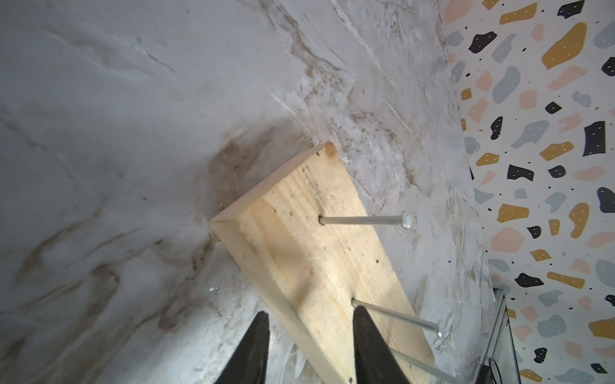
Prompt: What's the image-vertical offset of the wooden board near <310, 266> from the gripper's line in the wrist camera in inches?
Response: up: 0.4in

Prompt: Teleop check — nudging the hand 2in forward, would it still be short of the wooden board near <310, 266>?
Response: no

